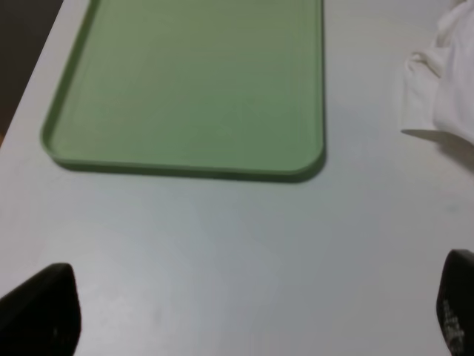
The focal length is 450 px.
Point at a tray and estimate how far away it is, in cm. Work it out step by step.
Position in the image: (189, 89)
Edge pixels: (56, 91), (324, 91)
Span in the image = 324 - 56 = 268 px
Physical span ≈ 26.7 cm
Distance from the camera = focal length × physical span / span in the image = 450 × 26.7 / 268 = 44.8 cm
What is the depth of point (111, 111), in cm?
44.5
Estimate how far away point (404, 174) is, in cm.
39.4
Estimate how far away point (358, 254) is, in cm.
36.3
